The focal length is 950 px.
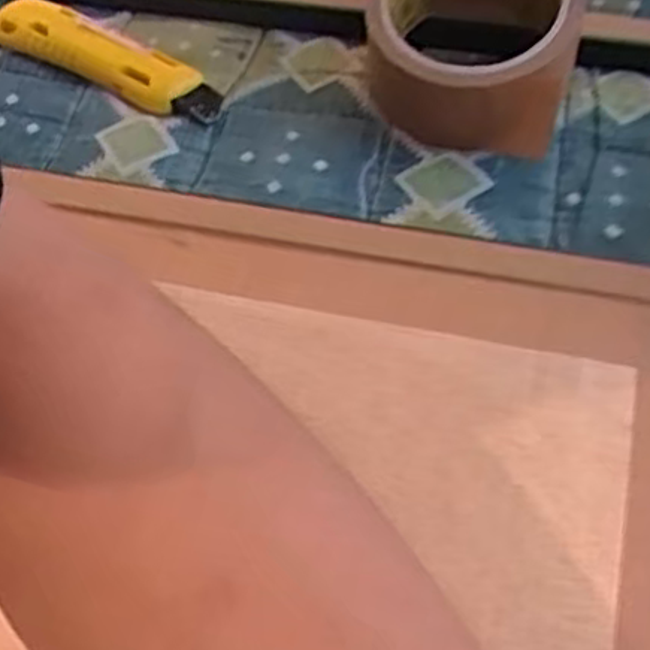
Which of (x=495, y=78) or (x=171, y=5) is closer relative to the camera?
(x=495, y=78)

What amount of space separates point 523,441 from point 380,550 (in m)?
0.17

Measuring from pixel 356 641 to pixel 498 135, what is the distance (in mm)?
315

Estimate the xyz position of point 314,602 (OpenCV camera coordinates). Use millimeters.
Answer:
(-2, 48, 163)

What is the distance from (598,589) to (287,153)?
0.24 m

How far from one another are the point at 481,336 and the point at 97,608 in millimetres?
229

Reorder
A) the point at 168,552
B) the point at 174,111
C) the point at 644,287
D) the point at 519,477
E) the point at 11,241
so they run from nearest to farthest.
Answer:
the point at 168,552
the point at 11,241
the point at 519,477
the point at 644,287
the point at 174,111

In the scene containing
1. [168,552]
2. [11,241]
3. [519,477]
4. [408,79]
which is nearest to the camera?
[168,552]

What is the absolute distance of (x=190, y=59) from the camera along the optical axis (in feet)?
1.62

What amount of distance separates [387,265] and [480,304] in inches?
1.64

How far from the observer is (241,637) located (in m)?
0.16

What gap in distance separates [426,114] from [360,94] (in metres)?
0.05

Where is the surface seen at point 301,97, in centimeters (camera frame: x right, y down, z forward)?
(-1.2, -11.5, 48.2)

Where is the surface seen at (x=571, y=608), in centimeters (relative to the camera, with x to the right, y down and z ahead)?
(7.7, 8.9, 30.3)

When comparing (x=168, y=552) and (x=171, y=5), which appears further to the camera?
(x=171, y=5)

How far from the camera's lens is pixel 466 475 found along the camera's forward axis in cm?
33.1

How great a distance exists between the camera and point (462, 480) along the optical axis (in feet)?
1.08

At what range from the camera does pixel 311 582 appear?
16.5cm

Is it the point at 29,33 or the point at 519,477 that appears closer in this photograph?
the point at 519,477

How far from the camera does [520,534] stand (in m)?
0.32

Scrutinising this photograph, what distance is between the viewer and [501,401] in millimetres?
349

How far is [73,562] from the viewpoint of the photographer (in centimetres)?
16.8

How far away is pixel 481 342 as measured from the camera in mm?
366
